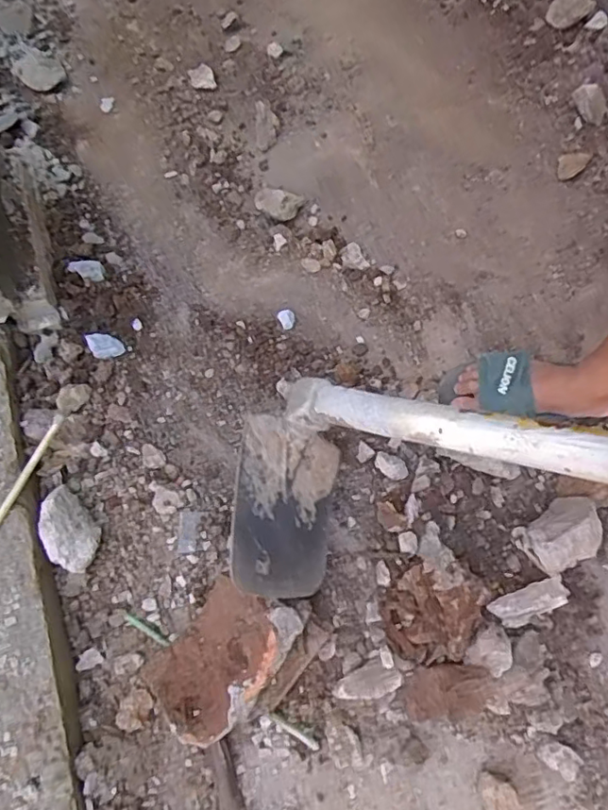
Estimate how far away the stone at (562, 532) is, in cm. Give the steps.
Edges: (525, 555), (595, 504)
True size: about 11.1 cm
Size in the image = sqrt((595 - 525)^2 + (555 - 504)^2) = 87 px
Focal length: about 570 px
Distance = focal length * true size / size in the image = 570 * 11.1 / 87 = 72.7 cm
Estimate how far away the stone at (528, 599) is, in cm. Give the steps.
Edges: (496, 617), (565, 587)
True size: about 9.5 cm
Size in the image = sqrt((565 - 496)^2 + (617 - 587)^2) = 75 px
Distance = focal length * true size / size in the image = 570 * 9.5 / 75 = 72.2 cm
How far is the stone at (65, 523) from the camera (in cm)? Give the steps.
Edges: (68, 487), (68, 573)
True size: about 10.9 cm
Size in the image = 573 - 487 = 86 px
Distance = focal length * true size / size in the image = 570 * 10.9 / 86 = 72.2 cm
